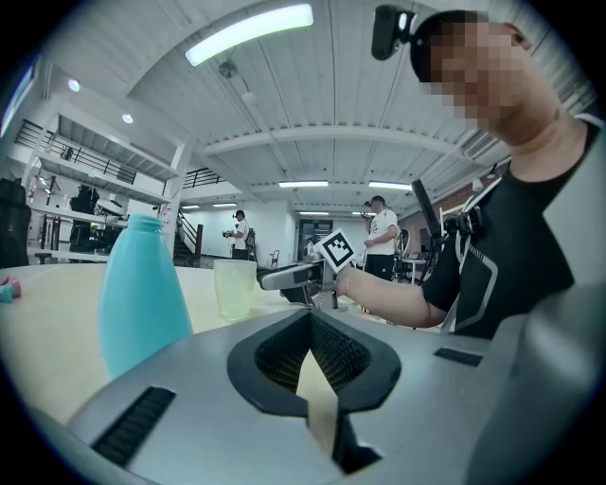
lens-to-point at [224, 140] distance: 229cm.
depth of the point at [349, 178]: 365cm.
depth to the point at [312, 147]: 257cm.
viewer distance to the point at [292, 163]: 317cm.
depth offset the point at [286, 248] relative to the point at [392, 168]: 201cm.
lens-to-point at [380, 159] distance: 265cm.
